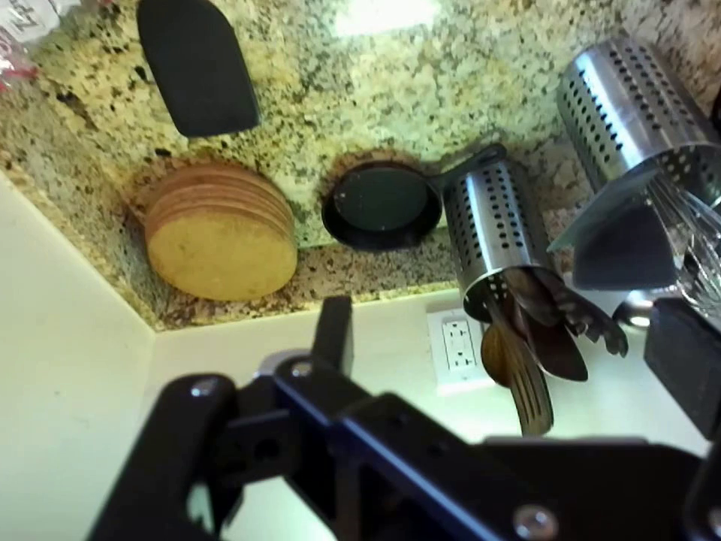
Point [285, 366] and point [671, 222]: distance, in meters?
roughly 0.515 m
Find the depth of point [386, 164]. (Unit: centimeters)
roughly 68.3 cm
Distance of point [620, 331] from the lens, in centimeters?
roughly 50.5 cm
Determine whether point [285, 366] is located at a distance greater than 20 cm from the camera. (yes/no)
no
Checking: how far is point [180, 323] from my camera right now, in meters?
roughly 0.786 m
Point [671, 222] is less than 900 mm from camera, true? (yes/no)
yes
